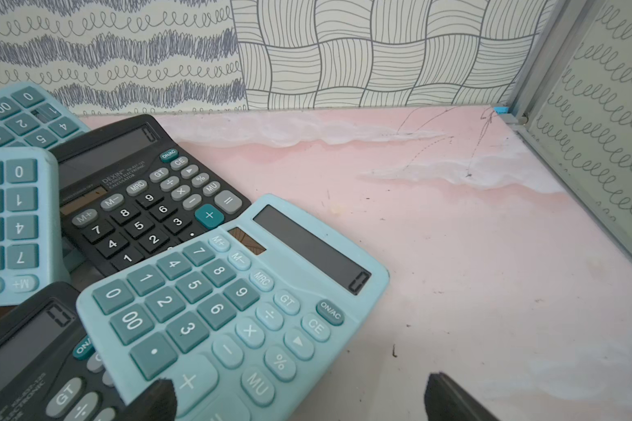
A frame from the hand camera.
The forward distance from the fingertips along the gripper's pointing direction to the black calculator at 142,198 is 150 mm.
The range from the camera to the light blue calculator at 237,314 is 153 mm.
To line the gripper up with the black calculator at 142,198, it should move 129 mm to the left and 12 mm up.
The side-to-side move that centers the gripper on the light blue calculator at 237,314 is 35 mm to the left.
